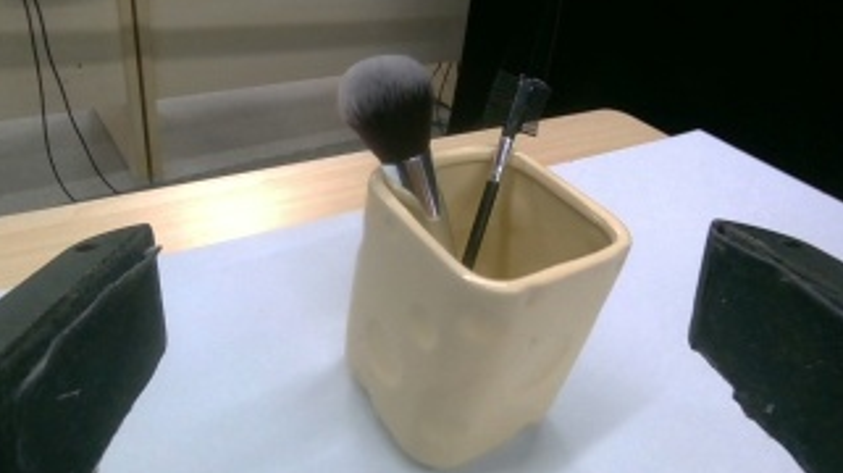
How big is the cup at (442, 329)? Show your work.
True span ~ 13.1 cm
Endpoints: (391, 433), (528, 158)
Span in the image = sqrt((528 - 391)**2 + (433 - 158)**2) = 307 px
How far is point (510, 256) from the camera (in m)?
0.270
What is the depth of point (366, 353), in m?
0.246
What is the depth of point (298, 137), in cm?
179.1
